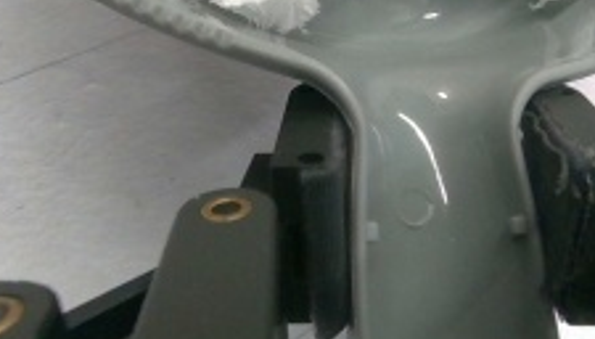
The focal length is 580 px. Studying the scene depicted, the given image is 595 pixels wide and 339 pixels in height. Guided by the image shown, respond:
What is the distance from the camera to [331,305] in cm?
8.3

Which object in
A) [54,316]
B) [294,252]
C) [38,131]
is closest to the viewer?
[54,316]

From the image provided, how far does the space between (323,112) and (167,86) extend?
0.079m

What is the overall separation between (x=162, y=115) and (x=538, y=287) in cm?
11.1

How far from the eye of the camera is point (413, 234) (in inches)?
3.40

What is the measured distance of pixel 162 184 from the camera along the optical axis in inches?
6.01

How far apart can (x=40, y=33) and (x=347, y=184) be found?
11.1 cm

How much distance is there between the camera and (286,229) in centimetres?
8.1

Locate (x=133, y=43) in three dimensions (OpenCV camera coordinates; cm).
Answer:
(-4.3, -3.4, 16.6)

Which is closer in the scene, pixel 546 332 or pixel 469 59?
pixel 546 332

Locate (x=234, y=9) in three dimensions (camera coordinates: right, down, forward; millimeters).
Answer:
(-10, -26, 96)

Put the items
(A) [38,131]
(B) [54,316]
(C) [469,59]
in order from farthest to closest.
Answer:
(A) [38,131] → (C) [469,59] → (B) [54,316]

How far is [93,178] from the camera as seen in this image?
15.0cm

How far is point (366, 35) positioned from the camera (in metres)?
0.114

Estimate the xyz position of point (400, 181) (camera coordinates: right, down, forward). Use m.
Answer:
(0.017, 0.002, 0.090)

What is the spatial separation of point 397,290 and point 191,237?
0.031 meters

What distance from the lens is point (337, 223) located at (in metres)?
0.080

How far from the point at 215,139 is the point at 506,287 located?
0.098m

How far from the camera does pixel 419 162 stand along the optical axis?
0.299ft

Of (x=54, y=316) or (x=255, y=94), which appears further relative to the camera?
(x=255, y=94)

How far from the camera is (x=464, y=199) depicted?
0.088 m

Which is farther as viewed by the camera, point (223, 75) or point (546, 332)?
point (223, 75)

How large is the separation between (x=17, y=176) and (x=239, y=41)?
82mm
